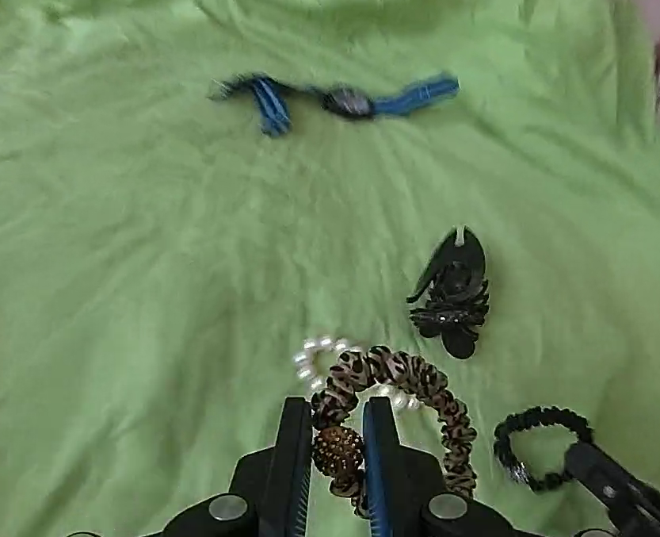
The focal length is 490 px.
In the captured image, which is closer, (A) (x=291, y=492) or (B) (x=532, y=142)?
(A) (x=291, y=492)

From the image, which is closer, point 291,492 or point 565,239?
point 291,492

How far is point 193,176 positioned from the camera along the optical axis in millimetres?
318

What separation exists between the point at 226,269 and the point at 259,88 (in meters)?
0.17

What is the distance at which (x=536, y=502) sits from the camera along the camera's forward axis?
24.8cm

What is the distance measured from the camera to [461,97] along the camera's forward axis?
453 millimetres

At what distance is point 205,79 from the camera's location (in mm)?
379

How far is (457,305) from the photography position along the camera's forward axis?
0.30 meters

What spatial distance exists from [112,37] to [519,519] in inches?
19.00

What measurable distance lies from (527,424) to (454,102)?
0.32 m

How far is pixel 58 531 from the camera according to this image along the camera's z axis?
17.6cm

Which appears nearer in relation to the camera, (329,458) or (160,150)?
(329,458)

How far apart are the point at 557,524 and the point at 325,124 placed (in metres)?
0.34

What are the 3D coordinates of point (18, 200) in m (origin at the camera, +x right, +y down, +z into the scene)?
(-0.201, -0.046, 0.268)

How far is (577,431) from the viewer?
262 millimetres

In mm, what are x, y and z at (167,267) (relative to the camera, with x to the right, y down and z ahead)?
(-94, -1, 273)

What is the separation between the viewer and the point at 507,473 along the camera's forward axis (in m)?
0.26

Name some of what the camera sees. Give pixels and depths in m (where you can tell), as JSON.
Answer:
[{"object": "leopard-print scrunchie", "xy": [426, 391]}, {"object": "green bedsheet", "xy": [66, 200], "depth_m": 0.278}]
